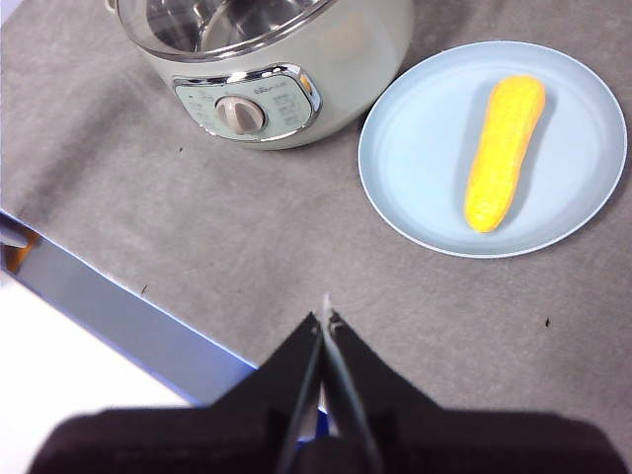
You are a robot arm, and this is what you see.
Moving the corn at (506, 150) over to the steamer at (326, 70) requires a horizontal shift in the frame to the left.
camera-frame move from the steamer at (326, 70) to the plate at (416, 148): 0.080 metres right, 0.052 metres down and 0.048 metres forward
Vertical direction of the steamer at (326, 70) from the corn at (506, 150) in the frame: up
